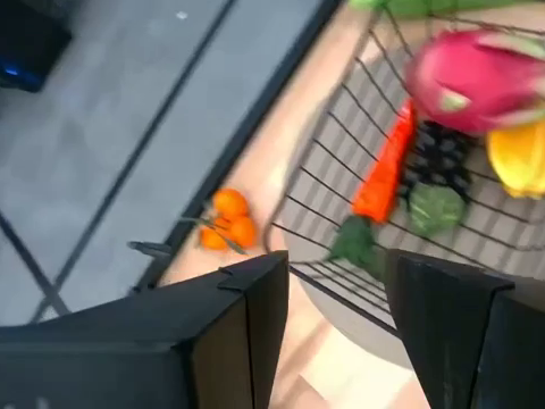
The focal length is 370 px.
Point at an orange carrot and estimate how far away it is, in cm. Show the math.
Position in the image: (382, 170)
Endpoints: (366, 217), (416, 117)
Size in the image = √((416 − 366)² + (217 − 117)²) = 112 px
True size ≈ 12.4 cm
Depth = focal length × true size / size in the image = 370 × 12.4 / 112 = 41.0 cm
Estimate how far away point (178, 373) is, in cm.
3.8
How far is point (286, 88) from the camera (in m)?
0.542
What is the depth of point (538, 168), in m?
0.325
